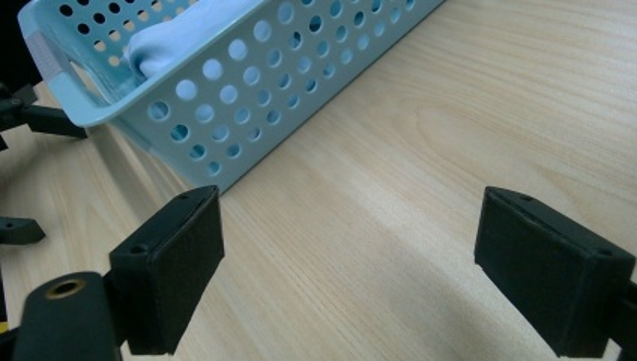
**Give a pixel on the basket, and its distance along the optical axis in centimeters. Format: JSON**
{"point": [241, 97], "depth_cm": 16.6}

**Does this frame include the cloth? Format: JSON**
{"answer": true}

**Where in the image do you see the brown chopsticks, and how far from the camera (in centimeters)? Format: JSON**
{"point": null, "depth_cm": null}

